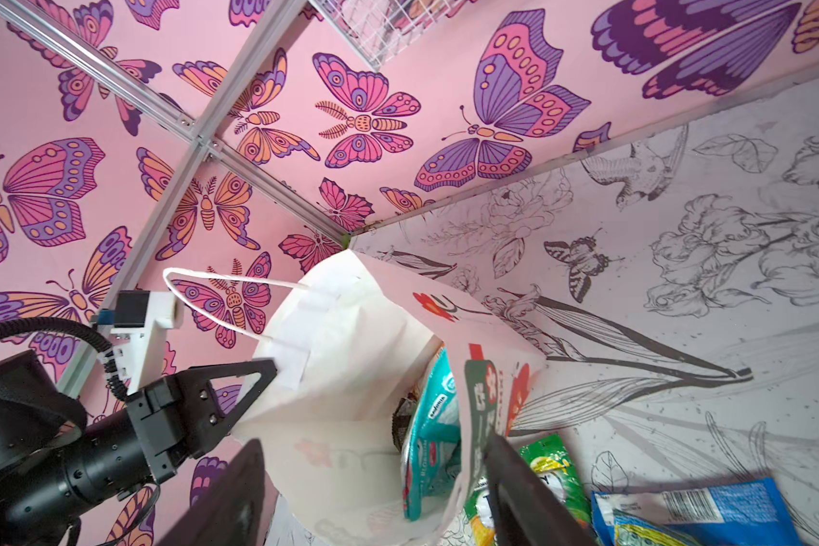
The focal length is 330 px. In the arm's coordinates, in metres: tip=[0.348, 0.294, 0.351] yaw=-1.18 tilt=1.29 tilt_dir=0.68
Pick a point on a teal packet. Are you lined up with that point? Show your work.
Teal packet: pixel (431, 455)
Spot straight below the gripper: (638, 521)
Error right in the image: about -0.095 m
Error up in the image: about 0.039 m
Image right, in the arm's axes = (cos(yaw), sin(yaw)) = (cos(-1.18), sin(-1.18)) = (0.381, -0.925)
Image up, in the arm's axes = (-sin(yaw), cos(yaw)) = (0.925, 0.381)
Move = error right * image right + error up * image up = -0.095 * (0.381, -0.925) + 0.039 * (0.925, 0.381) = (0.000, 0.103) m
New position = tip + move = (0.348, 0.294) + (0.000, 0.103) = (0.348, 0.397) m
Length of the move = sqrt(0.000^2 + 0.103^2) = 0.103 m
Lined up (within 0.02 m)? 0.103 >= 0.02, so no
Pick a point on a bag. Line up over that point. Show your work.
Bag: pixel (354, 335)
Spot straight below the gripper: (638, 521)
Error right in the image: about -0.159 m
Error up in the image: about 0.157 m
Image right, in the arm's axes = (cos(yaw), sin(yaw)) = (cos(-1.18), sin(-1.18)) = (0.381, -0.925)
Image up, in the arm's axes = (-sin(yaw), cos(yaw)) = (0.925, 0.381)
Move = error right * image right + error up * image up = -0.159 * (0.381, -0.925) + 0.157 * (0.925, 0.381) = (0.085, 0.207) m
New position = tip + move = (0.348, 0.294) + (0.085, 0.207) = (0.433, 0.501) m
Length of the move = sqrt(0.085^2 + 0.207^2) = 0.224 m
Lined up before moving (within 0.02 m)? 0.224 >= 0.02, so no
